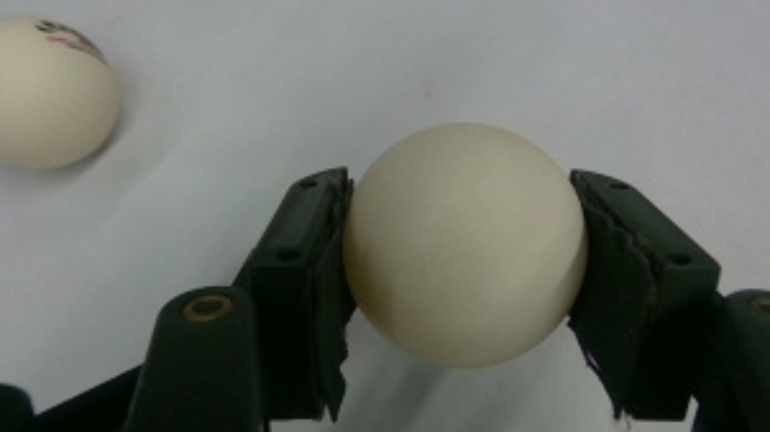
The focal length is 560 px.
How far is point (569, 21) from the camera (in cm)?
17.8
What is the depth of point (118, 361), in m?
0.141
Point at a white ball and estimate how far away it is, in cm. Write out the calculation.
Location: (29, 77)
Endpoints: (30, 19), (30, 167)
Size in the image = 167 - 19 = 148 px
Actual size ≈ 3.7 cm
Depth = focal length * actual size / size in the image = 560 * 3.7 / 148 = 14.0 cm
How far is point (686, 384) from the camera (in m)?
0.066
